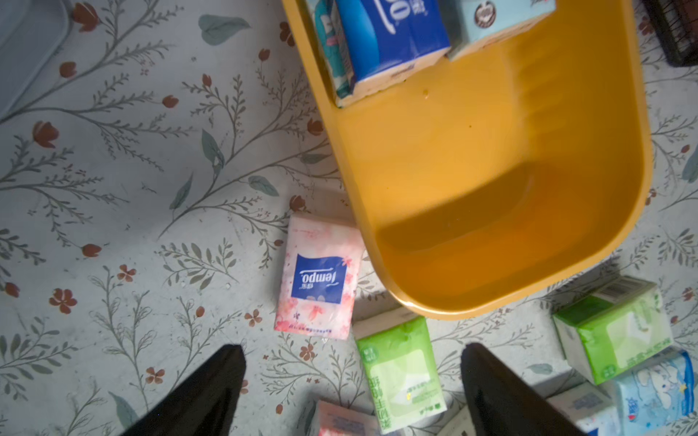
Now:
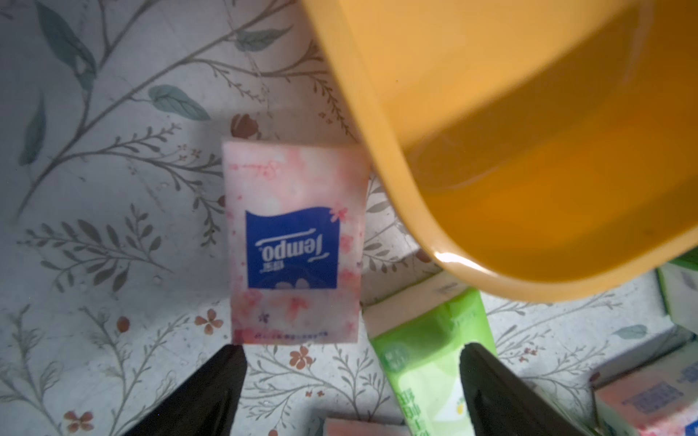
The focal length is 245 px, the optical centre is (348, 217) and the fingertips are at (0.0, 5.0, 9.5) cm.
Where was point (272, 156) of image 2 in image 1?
[316, 227]
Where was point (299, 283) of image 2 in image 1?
[320, 297]
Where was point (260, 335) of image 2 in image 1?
[292, 326]
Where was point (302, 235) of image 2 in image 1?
[325, 271]
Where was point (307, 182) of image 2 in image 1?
[332, 243]
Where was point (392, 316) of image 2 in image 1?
[371, 328]
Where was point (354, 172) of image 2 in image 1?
[356, 240]
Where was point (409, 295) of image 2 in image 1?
[383, 316]
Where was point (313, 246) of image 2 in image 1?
[330, 277]
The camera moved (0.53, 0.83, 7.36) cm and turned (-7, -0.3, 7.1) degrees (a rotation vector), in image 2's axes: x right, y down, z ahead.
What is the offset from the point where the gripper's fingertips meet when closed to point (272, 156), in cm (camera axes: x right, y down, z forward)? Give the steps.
Match in image 1: (316, 227)
Lens distortion: small
With the camera's turn undone = (316, 227) rotated by (7, 0.3, -7.1) degrees = (317, 201)
Parallax in x = 317 - 272 = 45 px
Pixels from centre = 317 - 348 = -31 px
Depth = (focal length × move right - pixels from centre × move ahead) / parallax = (245 × 0.53 - (-31) × 7.36) / 45 = (129.85 - (-228.16)) / 45 = 358.01 / 45 = 8.0 cm
Right of the camera = (x - centre x) × depth / focal length = (272 - 348) × 8.0 / 245 = -2.5 cm
Down from the camera = (y - centre y) × depth / focal length = (156 - 217) × 8.0 / 245 = -2.0 cm
Offset = (right, down, depth) - fingertips = (-2.5, -2.0, 8.0) - (0.0, 5.0, 9.5) = (-2.5, -7.0, -1.5) cm
Between the fingers? no
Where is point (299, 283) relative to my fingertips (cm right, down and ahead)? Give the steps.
Match in image 1: (320, 297)
Lens distortion: small
With the camera's turn undone = (320, 297) rotated by (7, 0.3, -7.1) degrees = (330, 268)
Parallax in x = 330 - 299 = 31 px
Pixels from centre = 330 - 348 = -18 px
Depth = (focal length × move right - pixels from centre × move ahead) / parallax = (245 × 0.53 - (-18) × 7.36) / 31 = (129.85 - (-132.48)) / 31 = 262.33 / 31 = 8.5 cm
Right of the camera ≈ -1.7 cm
Down from the camera ≈ 2.1 cm
Offset = (right, down, depth) - fingertips = (-1.7, 2.1, 8.5) - (0.0, 5.0, 9.5) = (-1.7, -2.9, -1.0) cm
Between the fingers? no
